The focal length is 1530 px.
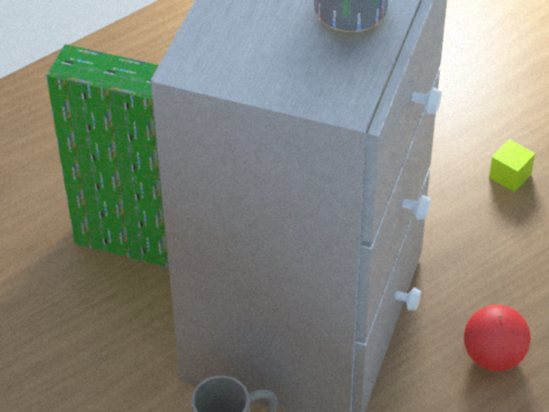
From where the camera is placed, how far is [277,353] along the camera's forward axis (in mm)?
1755

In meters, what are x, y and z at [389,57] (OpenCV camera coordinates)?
(0.113, -0.145, 1.501)

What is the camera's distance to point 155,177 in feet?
6.083

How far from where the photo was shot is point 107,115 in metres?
1.796

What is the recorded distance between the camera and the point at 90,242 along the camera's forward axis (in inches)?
78.65

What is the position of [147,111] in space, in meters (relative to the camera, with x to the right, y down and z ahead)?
(-0.147, -0.109, 1.768)

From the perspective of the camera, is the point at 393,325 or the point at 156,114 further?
the point at 393,325

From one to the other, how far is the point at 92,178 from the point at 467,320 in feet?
1.646

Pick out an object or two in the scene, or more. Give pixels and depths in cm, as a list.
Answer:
- cube (511,165): 204.1 cm

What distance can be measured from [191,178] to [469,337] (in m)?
0.460

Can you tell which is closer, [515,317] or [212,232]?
[212,232]

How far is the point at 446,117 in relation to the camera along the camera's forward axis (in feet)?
7.077

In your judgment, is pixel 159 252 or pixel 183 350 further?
pixel 159 252

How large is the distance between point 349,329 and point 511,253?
15.77 inches

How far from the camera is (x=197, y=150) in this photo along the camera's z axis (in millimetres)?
1535

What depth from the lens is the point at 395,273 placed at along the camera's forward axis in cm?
179.7

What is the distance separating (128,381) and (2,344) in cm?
17.0

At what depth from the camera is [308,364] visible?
1.751 metres
